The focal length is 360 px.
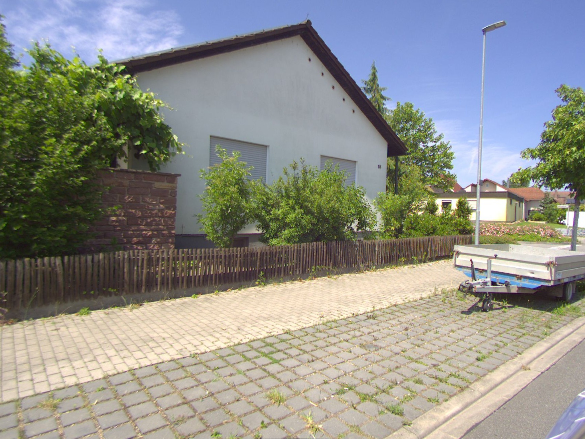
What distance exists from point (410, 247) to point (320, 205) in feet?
12.3

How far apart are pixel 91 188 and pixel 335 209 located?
480 centimetres

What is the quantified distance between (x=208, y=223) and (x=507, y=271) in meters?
5.87

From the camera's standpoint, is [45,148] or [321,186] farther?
[321,186]

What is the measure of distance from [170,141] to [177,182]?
1.14 metres

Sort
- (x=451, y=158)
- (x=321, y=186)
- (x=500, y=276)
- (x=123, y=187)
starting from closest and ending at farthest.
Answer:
1. (x=500, y=276)
2. (x=123, y=187)
3. (x=321, y=186)
4. (x=451, y=158)

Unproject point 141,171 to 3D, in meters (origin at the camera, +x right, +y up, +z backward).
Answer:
(-2.97, 0.91, -7.20)

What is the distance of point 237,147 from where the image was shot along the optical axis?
992 centimetres

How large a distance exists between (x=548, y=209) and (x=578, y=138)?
153 ft

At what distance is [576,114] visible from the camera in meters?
8.40

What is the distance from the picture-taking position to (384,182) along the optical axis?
57.0 feet

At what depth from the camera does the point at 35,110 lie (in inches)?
196

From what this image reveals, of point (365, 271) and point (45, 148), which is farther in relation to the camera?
point (365, 271)

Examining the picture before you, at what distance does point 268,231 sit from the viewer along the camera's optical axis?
844 centimetres

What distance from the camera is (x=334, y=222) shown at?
824 centimetres

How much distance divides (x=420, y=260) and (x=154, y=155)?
770cm

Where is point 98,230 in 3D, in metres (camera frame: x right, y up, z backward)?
(-3.59, -0.19, -6.78)

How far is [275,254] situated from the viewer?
713 centimetres

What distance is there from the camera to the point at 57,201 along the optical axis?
5804mm

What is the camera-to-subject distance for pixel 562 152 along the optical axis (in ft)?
27.1

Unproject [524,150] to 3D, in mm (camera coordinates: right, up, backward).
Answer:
(6307, 1805, -9740)

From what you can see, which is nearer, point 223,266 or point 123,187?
point 223,266

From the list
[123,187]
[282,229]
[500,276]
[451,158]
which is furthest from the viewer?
[451,158]
